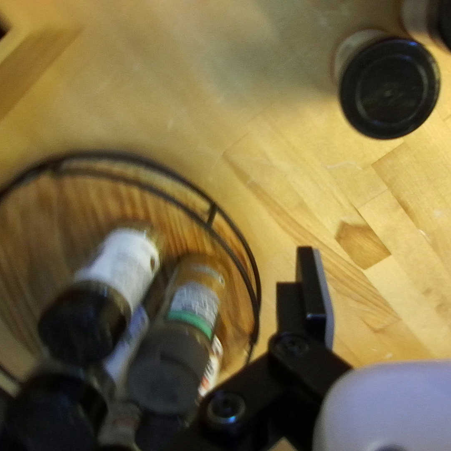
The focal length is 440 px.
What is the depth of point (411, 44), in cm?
18.9
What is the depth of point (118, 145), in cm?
33.3
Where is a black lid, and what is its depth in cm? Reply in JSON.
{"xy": [390, 80], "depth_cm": 19.4}
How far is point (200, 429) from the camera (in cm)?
9.4
